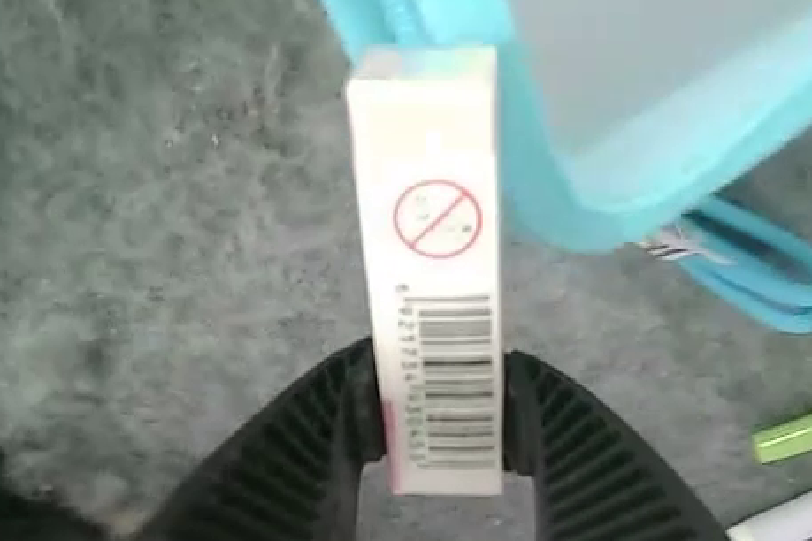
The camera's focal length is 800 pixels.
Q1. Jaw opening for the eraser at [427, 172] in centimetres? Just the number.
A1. 2

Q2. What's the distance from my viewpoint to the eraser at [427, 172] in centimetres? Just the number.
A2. 10

